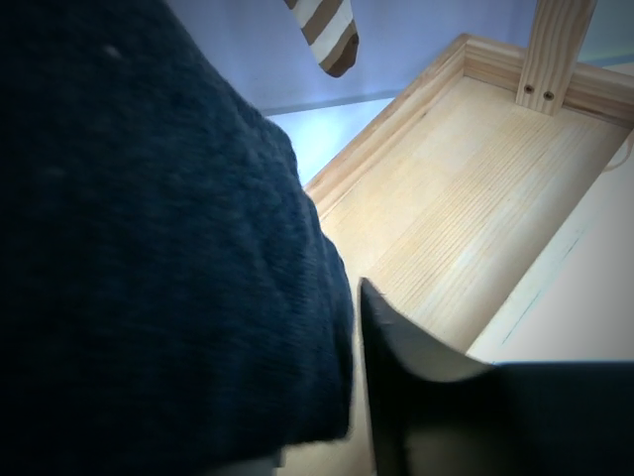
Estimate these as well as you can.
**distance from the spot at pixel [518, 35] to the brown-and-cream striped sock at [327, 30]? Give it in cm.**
~25.3 cm

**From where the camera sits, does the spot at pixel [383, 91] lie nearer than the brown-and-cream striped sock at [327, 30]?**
no

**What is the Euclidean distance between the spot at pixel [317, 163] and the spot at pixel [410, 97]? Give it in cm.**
~13.5 cm

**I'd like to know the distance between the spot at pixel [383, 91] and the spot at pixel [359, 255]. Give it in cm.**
~26.9 cm

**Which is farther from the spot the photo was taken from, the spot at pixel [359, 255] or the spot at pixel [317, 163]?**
the spot at pixel [317, 163]

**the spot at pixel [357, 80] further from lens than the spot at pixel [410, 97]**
yes

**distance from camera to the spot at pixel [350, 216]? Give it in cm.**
~42.6 cm

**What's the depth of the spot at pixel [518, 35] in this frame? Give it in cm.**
~47.0 cm

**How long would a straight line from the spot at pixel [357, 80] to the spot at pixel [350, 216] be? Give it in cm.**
~22.7 cm

